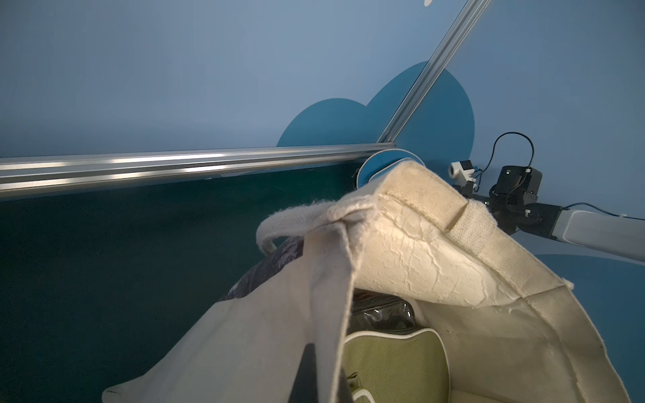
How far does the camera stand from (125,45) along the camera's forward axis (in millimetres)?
268

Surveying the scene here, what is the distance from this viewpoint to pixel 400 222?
169 millimetres

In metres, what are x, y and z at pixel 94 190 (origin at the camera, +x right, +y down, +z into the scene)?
(-0.340, -0.031, 0.340)

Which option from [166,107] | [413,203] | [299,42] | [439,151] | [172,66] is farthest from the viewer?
[439,151]

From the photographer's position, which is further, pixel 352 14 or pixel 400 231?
pixel 352 14

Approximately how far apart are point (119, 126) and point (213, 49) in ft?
0.559

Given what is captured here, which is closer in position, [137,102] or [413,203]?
[413,203]

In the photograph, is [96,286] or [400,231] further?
[96,286]

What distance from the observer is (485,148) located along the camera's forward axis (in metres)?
0.582

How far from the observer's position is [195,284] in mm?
325

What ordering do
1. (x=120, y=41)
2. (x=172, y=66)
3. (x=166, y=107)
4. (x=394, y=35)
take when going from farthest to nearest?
(x=394, y=35), (x=166, y=107), (x=172, y=66), (x=120, y=41)

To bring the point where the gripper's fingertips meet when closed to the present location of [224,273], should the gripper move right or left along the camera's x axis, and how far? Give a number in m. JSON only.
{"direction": "left", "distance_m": 0.147}

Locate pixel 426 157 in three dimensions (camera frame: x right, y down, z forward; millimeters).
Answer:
(327, -157, 688)

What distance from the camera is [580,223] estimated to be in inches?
14.70

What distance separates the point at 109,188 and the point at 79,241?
3.57 inches

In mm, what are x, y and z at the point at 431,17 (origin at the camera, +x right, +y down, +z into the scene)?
(247, -402, 495)

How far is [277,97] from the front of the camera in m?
0.433

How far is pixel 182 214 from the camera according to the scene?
0.378 metres

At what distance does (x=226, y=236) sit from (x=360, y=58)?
42.8cm

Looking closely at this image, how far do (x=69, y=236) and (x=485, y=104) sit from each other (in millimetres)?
837

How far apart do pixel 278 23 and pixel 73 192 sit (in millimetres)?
382

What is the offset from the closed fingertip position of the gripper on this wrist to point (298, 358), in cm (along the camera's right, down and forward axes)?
(-0.8, 0.2, -0.9)

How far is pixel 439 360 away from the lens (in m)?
0.280

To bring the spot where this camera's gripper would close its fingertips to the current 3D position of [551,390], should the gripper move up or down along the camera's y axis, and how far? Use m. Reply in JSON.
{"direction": "down", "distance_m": 0.110}

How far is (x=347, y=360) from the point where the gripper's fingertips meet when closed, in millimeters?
132

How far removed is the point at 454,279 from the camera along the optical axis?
19.2 cm

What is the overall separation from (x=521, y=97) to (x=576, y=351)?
53.6 centimetres
